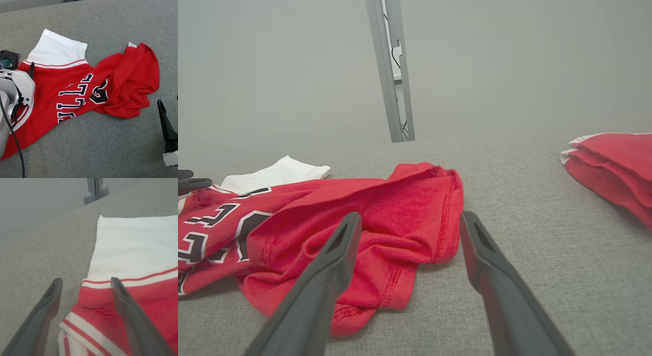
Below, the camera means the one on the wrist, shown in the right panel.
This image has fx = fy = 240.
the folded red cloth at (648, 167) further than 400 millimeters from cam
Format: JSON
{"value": false}

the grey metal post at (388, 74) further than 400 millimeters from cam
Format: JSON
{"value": true}

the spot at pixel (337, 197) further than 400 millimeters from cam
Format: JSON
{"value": false}

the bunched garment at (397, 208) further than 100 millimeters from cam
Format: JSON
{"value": true}

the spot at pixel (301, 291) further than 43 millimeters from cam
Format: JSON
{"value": true}

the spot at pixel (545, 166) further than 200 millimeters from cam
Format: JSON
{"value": true}

